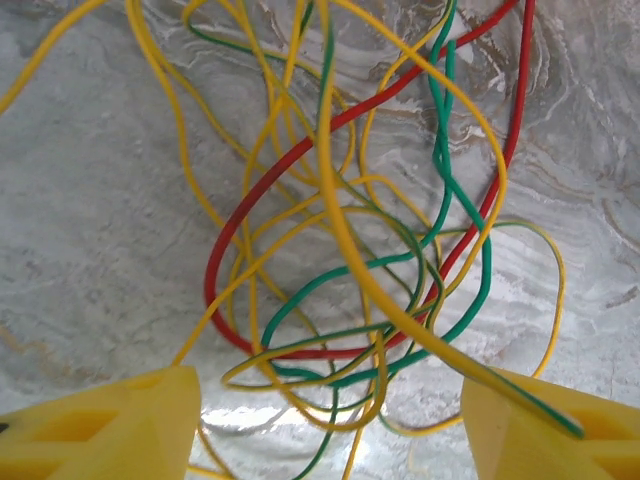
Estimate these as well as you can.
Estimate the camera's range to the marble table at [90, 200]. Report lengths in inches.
4.2 in

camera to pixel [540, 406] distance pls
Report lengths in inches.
2.7 in

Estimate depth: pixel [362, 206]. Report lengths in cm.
13.6 cm

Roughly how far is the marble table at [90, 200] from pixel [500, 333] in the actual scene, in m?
0.155 m

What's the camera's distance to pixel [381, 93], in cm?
13.3 cm

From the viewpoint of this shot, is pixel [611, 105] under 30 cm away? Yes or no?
yes

